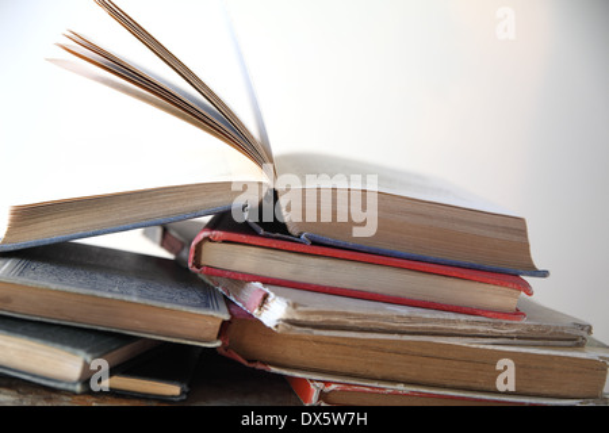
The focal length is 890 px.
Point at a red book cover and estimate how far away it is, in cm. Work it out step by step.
Pixel: (353, 257)
Edges: (191, 246), (529, 295)
Size in the image = sqrt((529 - 191)**2 + (295 - 246)**2) = 342 px
True size ~ 12.9 cm
Distance from the camera = focal length * true size / size in the image = 890 * 12.9 / 342 = 33.6 cm
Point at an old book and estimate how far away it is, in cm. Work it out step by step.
Pixel: (397, 318)
Edges: (207, 278), (589, 334)
Size in the image = sqrt((589 - 207)**2 + (334 - 278)**2) = 386 px
True size ~ 14.1 cm
Distance from the camera = focal length * true size / size in the image = 890 * 14.1 / 386 = 32.5 cm
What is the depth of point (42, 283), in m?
0.317
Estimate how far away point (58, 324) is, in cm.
32.7
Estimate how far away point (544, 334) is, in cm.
35.5
